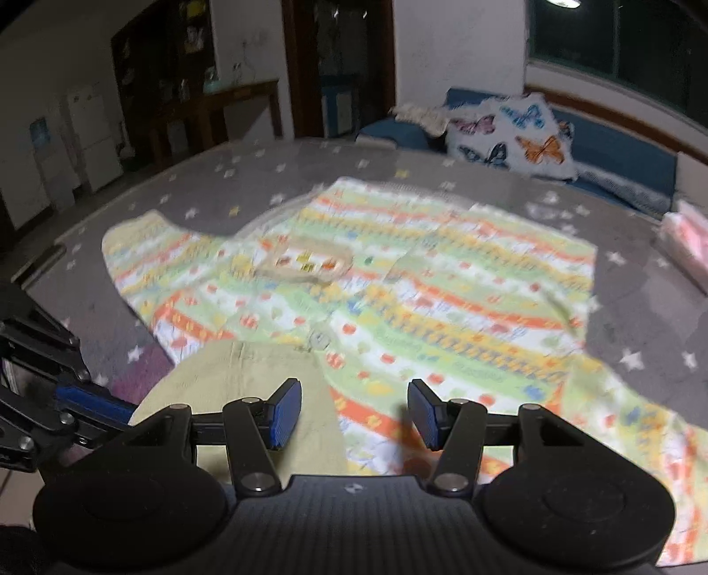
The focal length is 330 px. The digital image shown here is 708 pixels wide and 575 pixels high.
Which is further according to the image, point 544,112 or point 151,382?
point 544,112

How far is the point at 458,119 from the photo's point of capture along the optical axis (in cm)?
133.6

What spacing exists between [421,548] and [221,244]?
13.25 inches

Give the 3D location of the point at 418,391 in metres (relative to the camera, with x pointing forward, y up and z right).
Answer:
(0.118, -0.032, 0.024)

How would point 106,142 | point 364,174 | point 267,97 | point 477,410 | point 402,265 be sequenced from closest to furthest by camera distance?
point 477,410
point 402,265
point 364,174
point 267,97
point 106,142

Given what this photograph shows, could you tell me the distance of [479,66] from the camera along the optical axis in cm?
141.8

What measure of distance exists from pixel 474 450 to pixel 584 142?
1.882 m

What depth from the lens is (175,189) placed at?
0.512m

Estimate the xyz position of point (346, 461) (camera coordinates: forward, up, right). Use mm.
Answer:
(156, -80, -4)

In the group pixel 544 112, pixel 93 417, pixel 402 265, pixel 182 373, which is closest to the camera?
pixel 93 417

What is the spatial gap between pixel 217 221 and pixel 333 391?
304mm

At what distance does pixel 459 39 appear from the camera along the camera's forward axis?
4.432 ft

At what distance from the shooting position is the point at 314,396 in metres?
0.181

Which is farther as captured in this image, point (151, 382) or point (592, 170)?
point (592, 170)

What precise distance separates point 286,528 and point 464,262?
288 mm

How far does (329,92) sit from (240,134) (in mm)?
942

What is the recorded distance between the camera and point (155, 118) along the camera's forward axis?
186.1 centimetres

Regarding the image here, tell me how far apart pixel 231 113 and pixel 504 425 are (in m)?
3.126

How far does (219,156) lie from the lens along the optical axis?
642mm

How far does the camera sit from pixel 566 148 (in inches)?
47.22

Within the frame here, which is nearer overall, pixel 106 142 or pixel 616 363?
pixel 616 363

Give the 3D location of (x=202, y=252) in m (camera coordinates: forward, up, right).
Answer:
(0.318, 0.056, -0.160)

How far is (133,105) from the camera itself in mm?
2970
